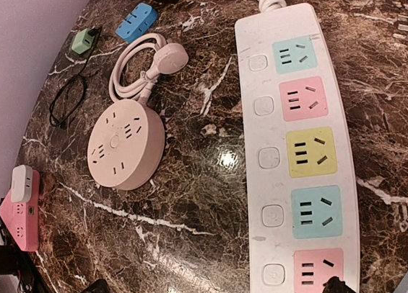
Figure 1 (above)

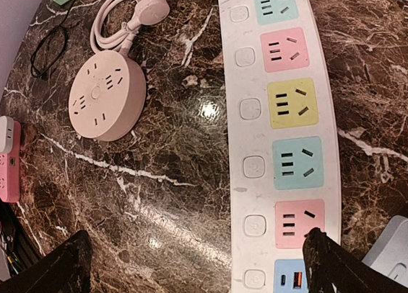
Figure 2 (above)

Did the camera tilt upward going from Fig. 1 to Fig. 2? no
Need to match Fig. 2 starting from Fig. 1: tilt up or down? down
